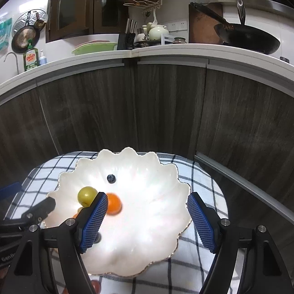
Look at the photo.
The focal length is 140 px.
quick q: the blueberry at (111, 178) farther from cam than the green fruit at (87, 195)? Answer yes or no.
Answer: yes
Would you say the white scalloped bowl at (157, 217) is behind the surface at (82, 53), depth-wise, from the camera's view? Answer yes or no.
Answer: no
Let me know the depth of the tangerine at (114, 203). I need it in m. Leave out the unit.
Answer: 0.249
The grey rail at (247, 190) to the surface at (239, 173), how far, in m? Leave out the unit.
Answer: 0.072
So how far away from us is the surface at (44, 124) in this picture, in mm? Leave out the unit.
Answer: 447
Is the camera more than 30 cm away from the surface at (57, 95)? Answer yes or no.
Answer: yes
